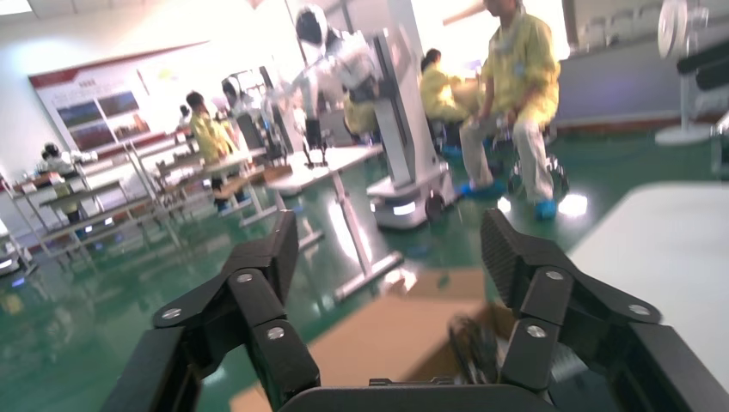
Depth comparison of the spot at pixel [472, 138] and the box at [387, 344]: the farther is the spot at pixel [472, 138].
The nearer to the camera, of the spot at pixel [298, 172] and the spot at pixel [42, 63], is the spot at pixel [298, 172].
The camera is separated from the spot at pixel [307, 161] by 2.13 m.
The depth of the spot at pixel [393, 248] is 2.47 m.
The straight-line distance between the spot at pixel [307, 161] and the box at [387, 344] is 1.79 m.
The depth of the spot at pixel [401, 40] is 2.40 m.
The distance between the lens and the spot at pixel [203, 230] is 4.40 m.
